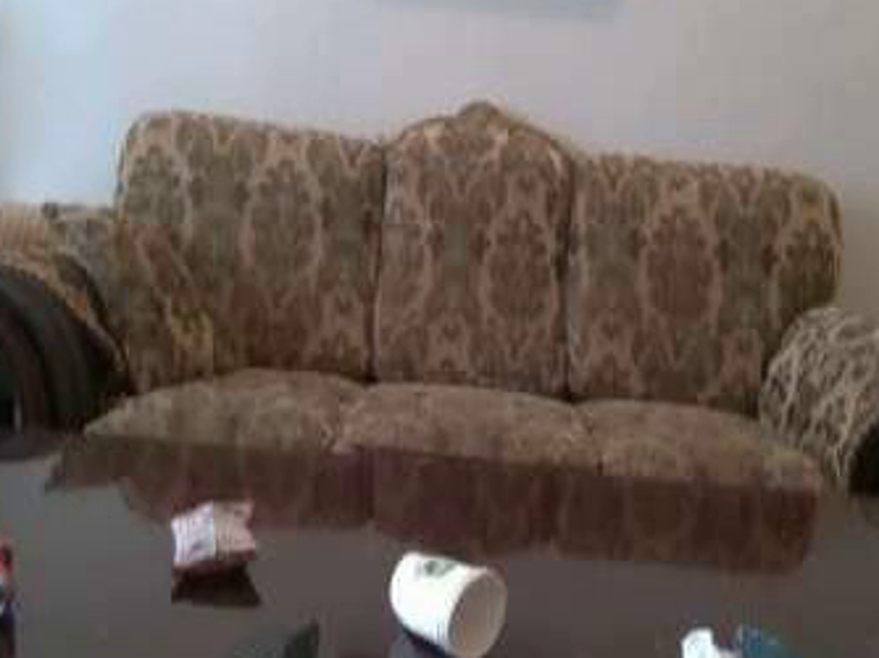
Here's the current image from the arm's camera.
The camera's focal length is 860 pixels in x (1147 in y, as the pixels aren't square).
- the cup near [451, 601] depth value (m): 0.796
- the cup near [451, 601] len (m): 0.118
